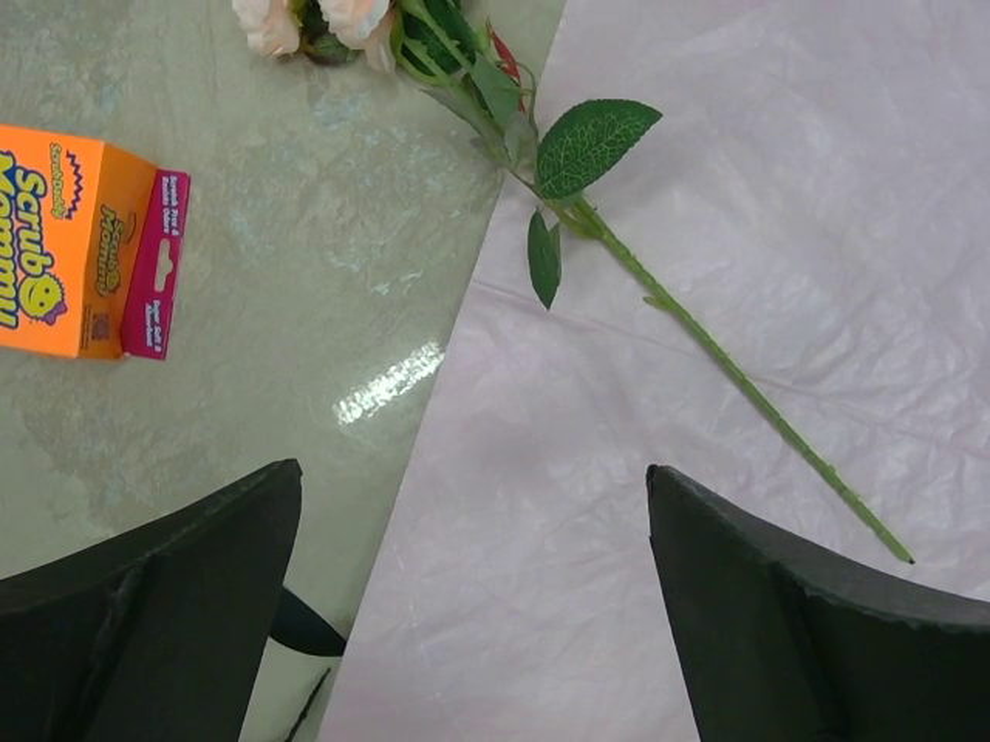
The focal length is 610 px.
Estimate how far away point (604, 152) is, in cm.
21.4
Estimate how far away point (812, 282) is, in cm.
29.7
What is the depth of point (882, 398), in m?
0.297
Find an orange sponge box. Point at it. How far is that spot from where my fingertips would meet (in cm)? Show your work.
Where the fingertips would meet: pixel (471, 475), depth ≈ 14.8 cm
Orange sponge box: pixel (73, 192), depth ≈ 27.8 cm
Ahead = object depth − fingertip depth = 27.8 − 14.8 = 13.0 cm
Right of the fingertips ≈ -19.3 cm
Down from the fingertips ≈ -11.0 cm
Distance = √(ahead² + right² + down²) = √(13.0² + (-19.3)² + (-11.0)²) = 25.7 cm
